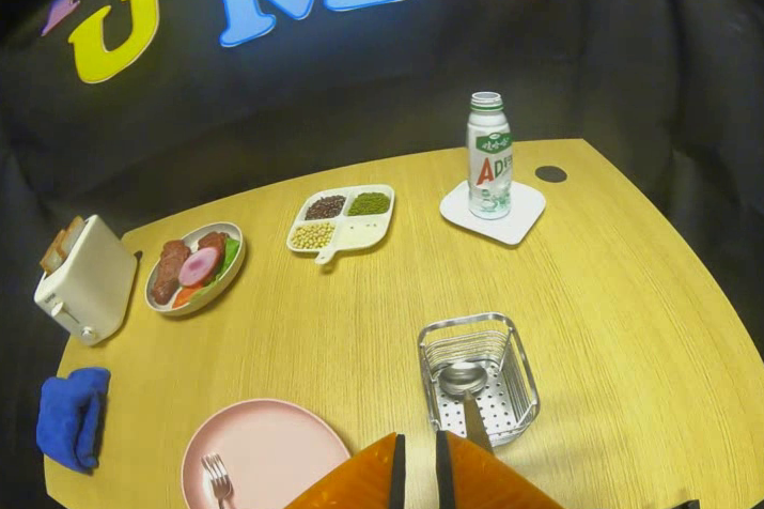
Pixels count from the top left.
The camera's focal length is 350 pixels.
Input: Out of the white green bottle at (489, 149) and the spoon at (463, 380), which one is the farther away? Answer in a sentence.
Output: The white green bottle sits farther back.
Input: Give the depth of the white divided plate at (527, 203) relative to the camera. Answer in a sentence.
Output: It's roughly 0.476 m from the lens.
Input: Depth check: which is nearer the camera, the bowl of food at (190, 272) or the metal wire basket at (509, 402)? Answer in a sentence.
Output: The metal wire basket is closest.
